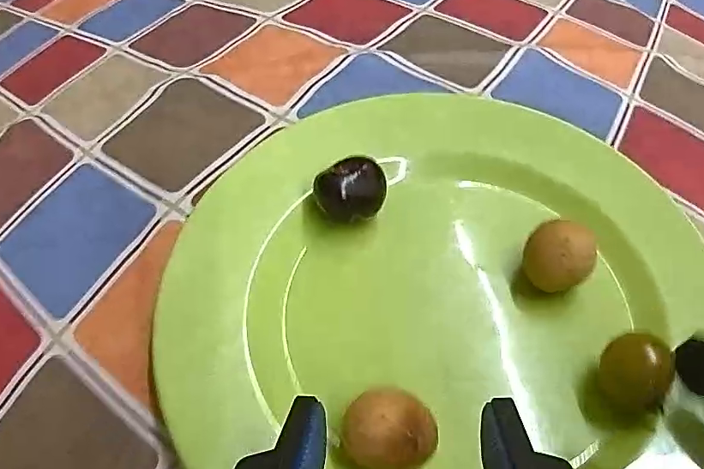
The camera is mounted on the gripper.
Tell me whether the small dark fruit at [349, 193] needs to go down or up in the image to reach the green plate at [278, 301].
(A) up (B) down
B
Horizontally speaking, does the small tan fruit at [559, 255] need to move left or right to be in the middle of the image?
(A) left (B) right
A
Can you confirm whether the small dark fruit at [349, 193] is narrower than 0.013 meters?
(A) No (B) Yes
A
In this wrist-camera shot, is the green plate at [278, 301] to the right or the left of the small tan fruit at [559, 255]?
(A) left (B) right
A
The small tan fruit at [559, 255] is fixed in place; which horizontal direction should the small dark fruit at [349, 193] be shifted to reach it?
(A) left (B) right
B
